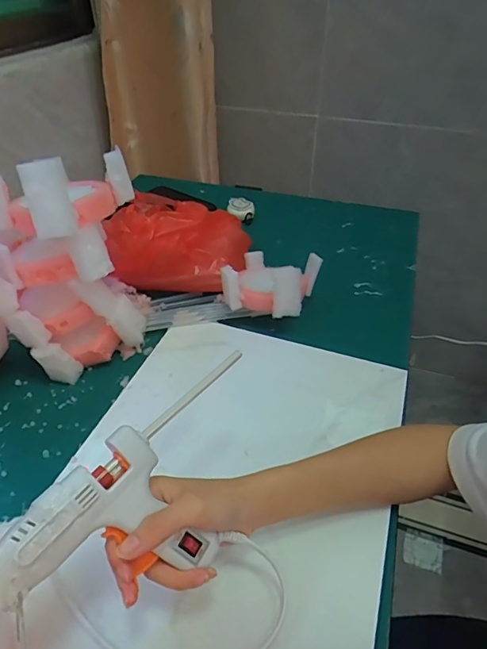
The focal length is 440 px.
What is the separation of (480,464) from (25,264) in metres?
0.454

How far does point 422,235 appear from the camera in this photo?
1186mm

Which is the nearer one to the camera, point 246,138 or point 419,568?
point 419,568

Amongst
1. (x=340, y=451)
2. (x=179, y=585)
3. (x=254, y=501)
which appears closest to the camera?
(x=179, y=585)

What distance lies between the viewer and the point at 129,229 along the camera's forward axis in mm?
555

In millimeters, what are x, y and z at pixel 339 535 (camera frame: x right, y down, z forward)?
(82, 181, 380)

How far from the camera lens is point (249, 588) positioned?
0.348 meters

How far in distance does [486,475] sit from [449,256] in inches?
38.88

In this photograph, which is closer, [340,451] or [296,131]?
[340,451]

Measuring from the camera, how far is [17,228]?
439 millimetres

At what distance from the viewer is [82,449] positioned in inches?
17.29

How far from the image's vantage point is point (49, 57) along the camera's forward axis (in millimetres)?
797

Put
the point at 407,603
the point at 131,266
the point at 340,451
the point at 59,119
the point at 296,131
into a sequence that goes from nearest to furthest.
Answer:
the point at 340,451 → the point at 131,266 → the point at 59,119 → the point at 407,603 → the point at 296,131

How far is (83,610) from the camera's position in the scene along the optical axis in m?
0.334

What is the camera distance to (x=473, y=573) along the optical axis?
1.041 metres

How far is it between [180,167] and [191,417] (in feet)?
2.525

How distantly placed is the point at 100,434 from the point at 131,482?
17.7 centimetres

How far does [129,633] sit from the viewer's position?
32.4cm

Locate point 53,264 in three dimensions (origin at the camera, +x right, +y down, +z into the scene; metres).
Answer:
(-0.196, -0.062, 0.459)

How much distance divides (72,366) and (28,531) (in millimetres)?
272

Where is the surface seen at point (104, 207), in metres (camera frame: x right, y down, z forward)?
(-0.145, -0.122, 0.462)

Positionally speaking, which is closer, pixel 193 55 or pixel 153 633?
pixel 153 633

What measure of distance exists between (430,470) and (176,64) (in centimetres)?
88.7
